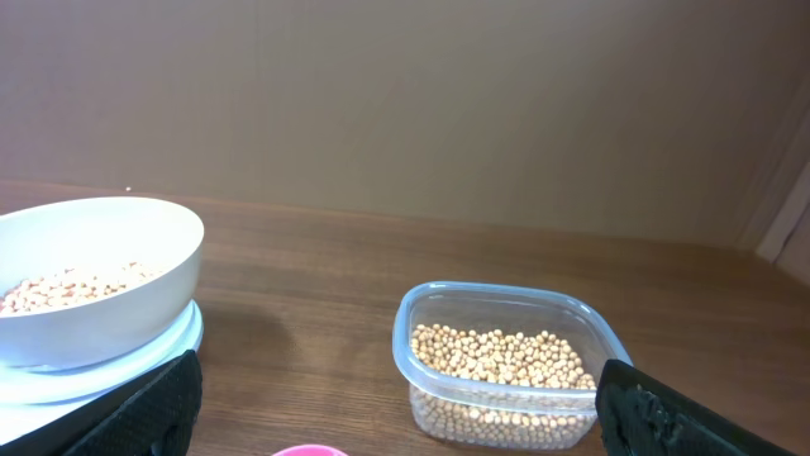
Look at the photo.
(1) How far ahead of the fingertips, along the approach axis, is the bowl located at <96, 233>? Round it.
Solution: 25 centimetres.
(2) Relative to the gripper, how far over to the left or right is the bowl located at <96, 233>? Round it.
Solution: Left by 27 centimetres.
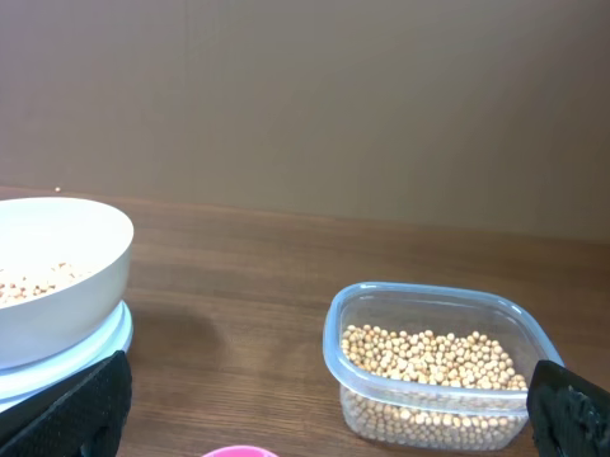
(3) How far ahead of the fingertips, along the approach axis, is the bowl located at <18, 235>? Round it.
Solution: 25 centimetres.
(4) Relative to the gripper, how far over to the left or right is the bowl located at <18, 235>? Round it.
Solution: Left by 27 centimetres.
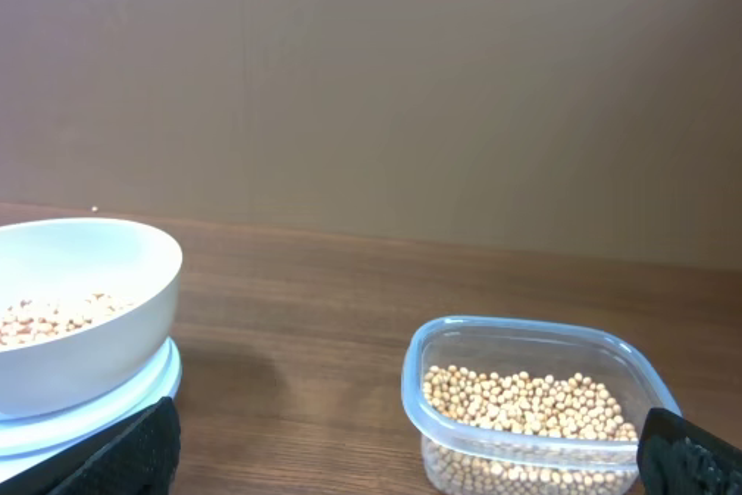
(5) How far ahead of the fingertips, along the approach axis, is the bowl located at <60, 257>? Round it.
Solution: 25 centimetres.
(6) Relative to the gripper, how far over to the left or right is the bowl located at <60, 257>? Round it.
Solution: Left by 27 centimetres.
